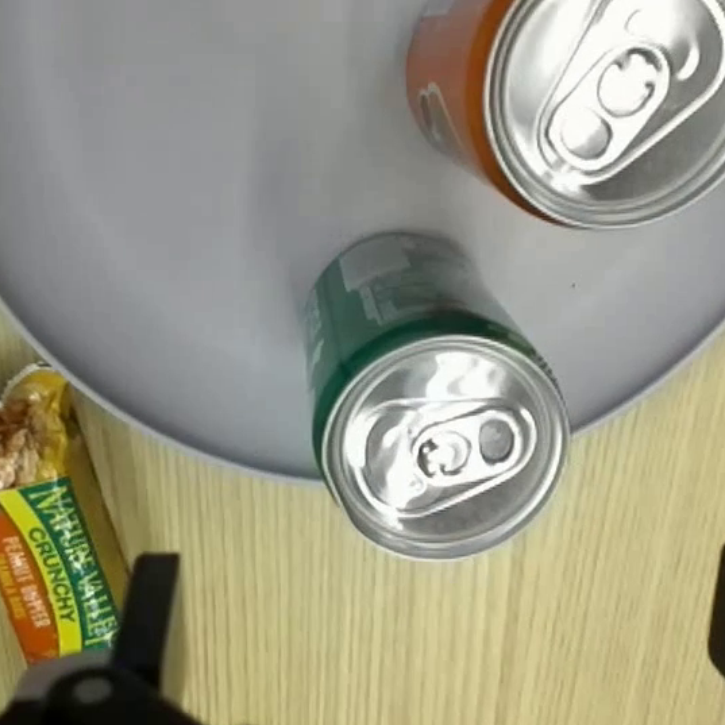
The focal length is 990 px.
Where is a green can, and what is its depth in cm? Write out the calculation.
Location: (444, 430)
Opposite edges: (322, 472), (516, 329)
Size in pixels = √((516 - 322)² + (472 - 329)²) = 241 px
Physical size ≈ 5.2 cm
Depth = focal length · physical size / size in pixels = 990 · 5.2 / 241 = 21.4 cm
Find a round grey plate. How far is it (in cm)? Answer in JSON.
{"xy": [174, 143], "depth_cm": 29.1}
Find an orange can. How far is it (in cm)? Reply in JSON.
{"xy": [563, 85], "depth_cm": 18.6}
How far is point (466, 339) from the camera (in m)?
0.21
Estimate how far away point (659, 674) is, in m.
0.37
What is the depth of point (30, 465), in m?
0.31
